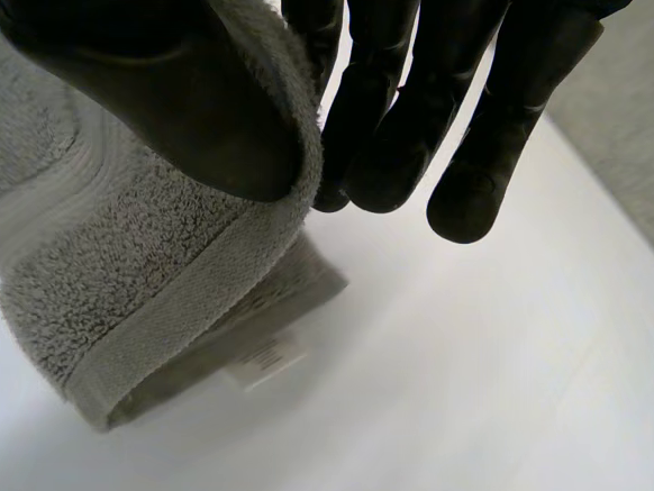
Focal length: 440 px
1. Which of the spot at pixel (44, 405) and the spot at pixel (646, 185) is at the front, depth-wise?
spot at pixel (44, 405)
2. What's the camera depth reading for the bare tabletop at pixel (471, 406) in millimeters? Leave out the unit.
307
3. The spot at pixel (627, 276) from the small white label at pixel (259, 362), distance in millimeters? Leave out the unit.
467
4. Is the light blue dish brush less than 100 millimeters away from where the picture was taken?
not in frame
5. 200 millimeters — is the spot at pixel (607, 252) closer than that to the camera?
no
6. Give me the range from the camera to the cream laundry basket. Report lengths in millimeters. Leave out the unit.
cream laundry basket not found
